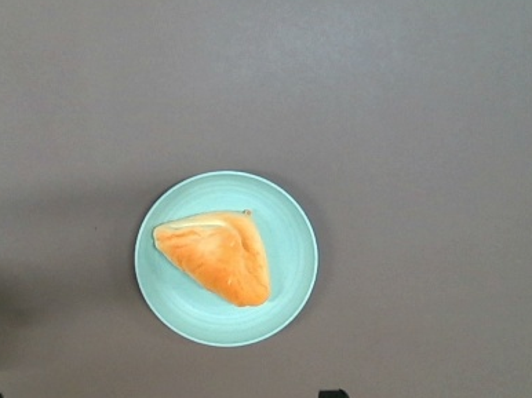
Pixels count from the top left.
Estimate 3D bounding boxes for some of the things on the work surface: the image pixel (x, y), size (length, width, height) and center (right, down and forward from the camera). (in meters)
light blue plate: [189, 310], [0.198, 0.195, 0.019], [-0.044, 0.068, 0.597] m

